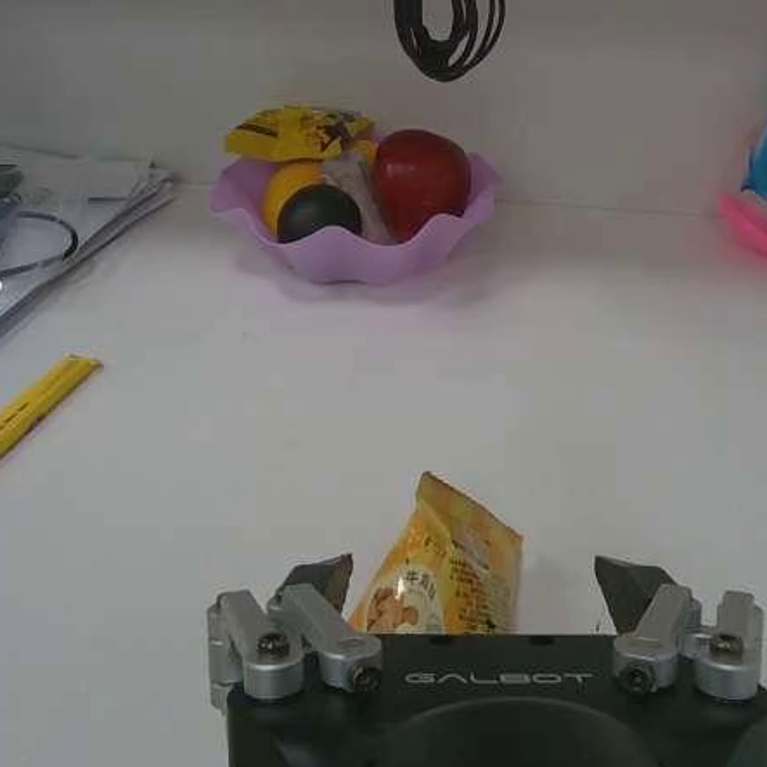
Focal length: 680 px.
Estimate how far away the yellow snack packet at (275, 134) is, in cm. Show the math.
True span ≈ 10.0 cm
Endpoints: (229, 134), (360, 134)
Apparent span = 360 − 229 = 131 px
Distance from the camera = focal length × true span / apparent span = 680 × 10.0 / 131 = 51.9 cm
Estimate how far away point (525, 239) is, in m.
0.568
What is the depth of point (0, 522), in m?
0.322
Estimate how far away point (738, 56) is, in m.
0.532
